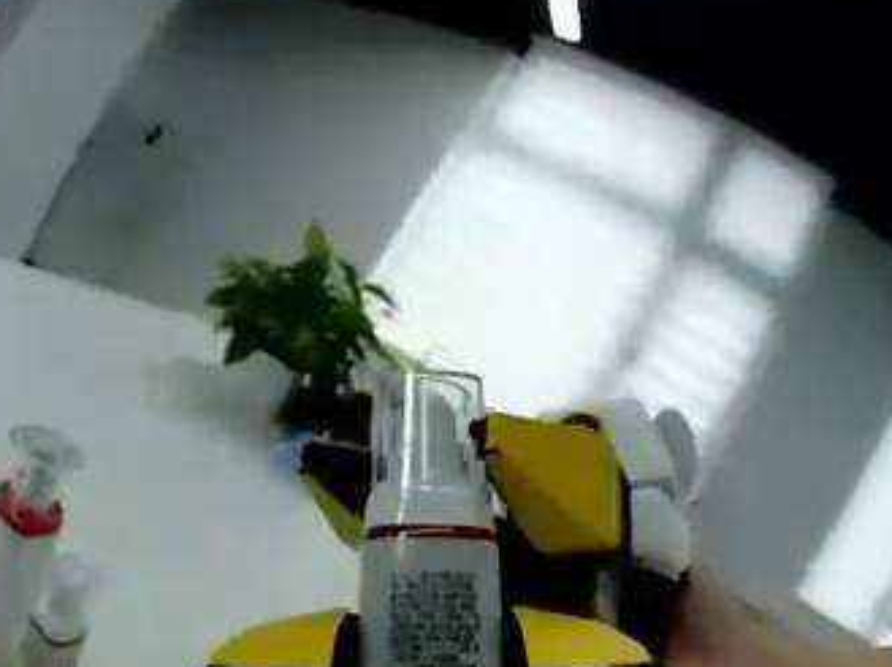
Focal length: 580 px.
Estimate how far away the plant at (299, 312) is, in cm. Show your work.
Actual size: about 27.3 cm
Edges: (277, 265), (335, 390)
Size in pixels = sqrt((335 - 277)^2 + (390 - 265)^2) = 138 px
Distance from the camera = focal length * actual size / size in pixels = 580 * 27.3 / 138 = 114.7 cm
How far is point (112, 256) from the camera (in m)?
2.93
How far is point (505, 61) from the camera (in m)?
2.48
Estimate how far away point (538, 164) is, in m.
2.40
